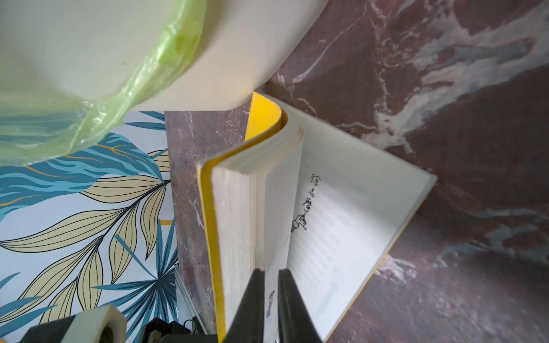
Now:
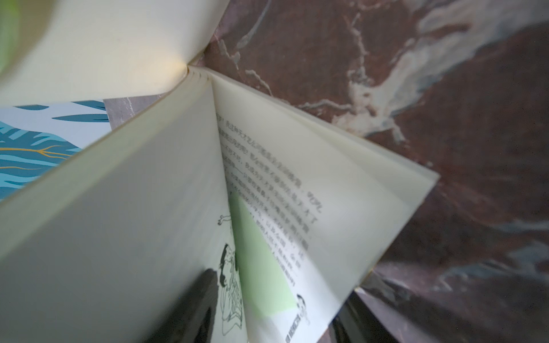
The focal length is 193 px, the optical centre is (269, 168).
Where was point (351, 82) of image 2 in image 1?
[376, 111]
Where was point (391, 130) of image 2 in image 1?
[403, 145]
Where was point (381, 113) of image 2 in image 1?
[397, 133]
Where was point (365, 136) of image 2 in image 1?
[385, 149]
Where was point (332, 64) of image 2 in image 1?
[364, 99]
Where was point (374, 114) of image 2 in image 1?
[392, 134]
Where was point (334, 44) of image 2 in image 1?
[366, 86]
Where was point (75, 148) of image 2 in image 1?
[136, 149]
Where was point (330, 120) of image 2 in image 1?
[360, 136]
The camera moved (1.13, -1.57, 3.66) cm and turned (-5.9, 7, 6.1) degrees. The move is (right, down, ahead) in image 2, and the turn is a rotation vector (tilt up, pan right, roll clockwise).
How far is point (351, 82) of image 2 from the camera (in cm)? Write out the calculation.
In image 1: (376, 111)
Lens distortion: small, but non-square pixels can throw off triangulation
Depth ≈ 7.4 cm
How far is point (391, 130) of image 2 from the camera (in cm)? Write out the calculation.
In image 1: (403, 145)
Lens distortion: small
With the camera's turn undone = (403, 145) rotated by (5.9, -7, -6.1) degrees = (369, 115)
Disparity in x = 369 - 391 = -22 px
Pixels from centre = 369 - 269 = 100 px
Depth = (focal length * move right - pixels from centre * move ahead) / disparity = (193 * 1.13 - 100 * 3.66) / (-22) = (218.09 - 366) / (-22) = -147.91 / (-22) = 6.7 cm
